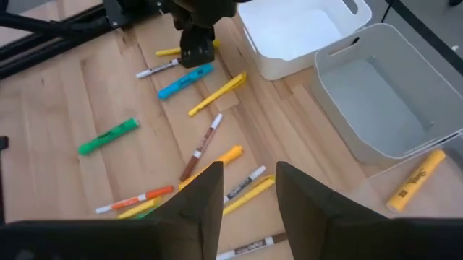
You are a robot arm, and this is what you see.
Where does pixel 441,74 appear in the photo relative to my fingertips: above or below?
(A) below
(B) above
(B) above
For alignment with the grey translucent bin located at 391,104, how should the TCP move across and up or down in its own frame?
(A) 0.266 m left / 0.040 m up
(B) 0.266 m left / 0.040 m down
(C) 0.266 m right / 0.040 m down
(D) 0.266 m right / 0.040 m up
(C) 0.266 m right / 0.040 m down
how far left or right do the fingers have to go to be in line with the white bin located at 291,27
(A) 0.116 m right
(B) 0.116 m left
(A) 0.116 m right
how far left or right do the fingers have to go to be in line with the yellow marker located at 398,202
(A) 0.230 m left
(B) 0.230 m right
(B) 0.230 m right
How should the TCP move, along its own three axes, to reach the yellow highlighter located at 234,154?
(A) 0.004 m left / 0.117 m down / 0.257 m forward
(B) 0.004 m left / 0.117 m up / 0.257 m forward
(A) 0.004 m left / 0.117 m down / 0.257 m forward
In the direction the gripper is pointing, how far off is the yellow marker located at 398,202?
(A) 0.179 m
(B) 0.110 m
(A) 0.179 m
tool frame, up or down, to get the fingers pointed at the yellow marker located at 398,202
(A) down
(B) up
(A) down
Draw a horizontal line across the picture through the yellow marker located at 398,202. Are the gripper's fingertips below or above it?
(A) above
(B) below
(A) above
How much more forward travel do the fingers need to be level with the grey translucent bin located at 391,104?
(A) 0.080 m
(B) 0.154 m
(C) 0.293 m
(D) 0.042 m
(C) 0.293 m
